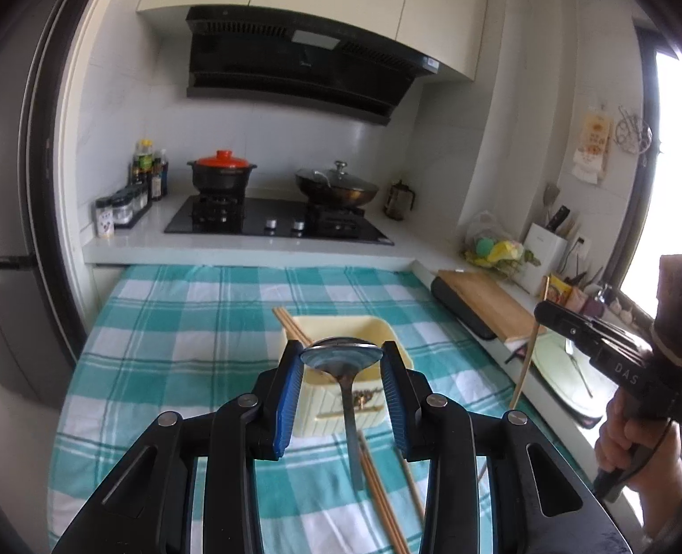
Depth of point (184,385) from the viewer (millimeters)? 352 mm
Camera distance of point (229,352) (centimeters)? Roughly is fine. 44 cm
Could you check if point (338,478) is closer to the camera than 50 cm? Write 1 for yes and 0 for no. 1
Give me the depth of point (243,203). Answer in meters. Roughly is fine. 0.99 m
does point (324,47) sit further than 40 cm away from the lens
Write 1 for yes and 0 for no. 1
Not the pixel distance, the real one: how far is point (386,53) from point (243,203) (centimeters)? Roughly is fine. 78 cm
